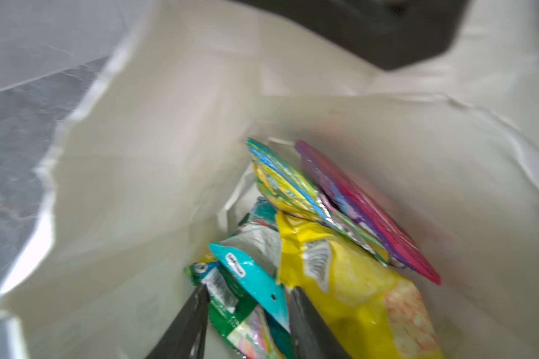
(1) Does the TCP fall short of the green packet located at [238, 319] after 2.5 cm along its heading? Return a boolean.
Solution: True
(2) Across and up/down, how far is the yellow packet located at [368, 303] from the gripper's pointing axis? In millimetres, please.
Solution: right by 66 and down by 21
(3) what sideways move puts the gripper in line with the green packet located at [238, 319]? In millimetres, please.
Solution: left by 11
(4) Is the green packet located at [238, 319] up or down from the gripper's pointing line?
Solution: down
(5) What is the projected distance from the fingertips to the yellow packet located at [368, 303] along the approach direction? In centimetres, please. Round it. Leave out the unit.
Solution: 1
